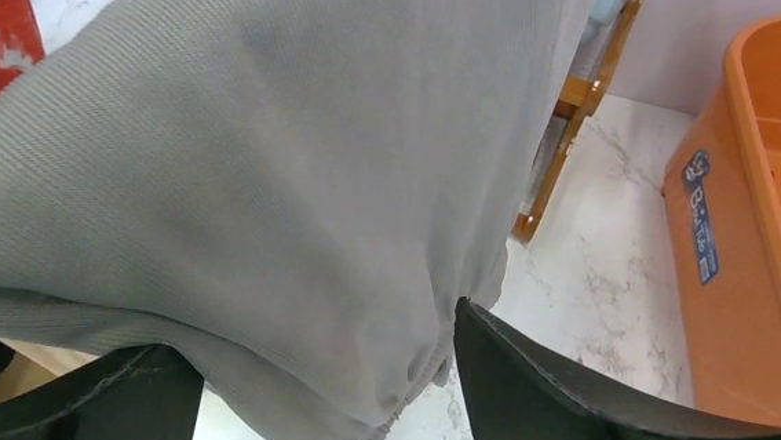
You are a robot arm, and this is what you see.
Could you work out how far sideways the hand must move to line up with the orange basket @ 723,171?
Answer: 306 mm right
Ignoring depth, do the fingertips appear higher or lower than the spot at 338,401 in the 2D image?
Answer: higher
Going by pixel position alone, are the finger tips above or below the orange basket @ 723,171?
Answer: below
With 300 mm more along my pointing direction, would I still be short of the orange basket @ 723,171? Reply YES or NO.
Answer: NO
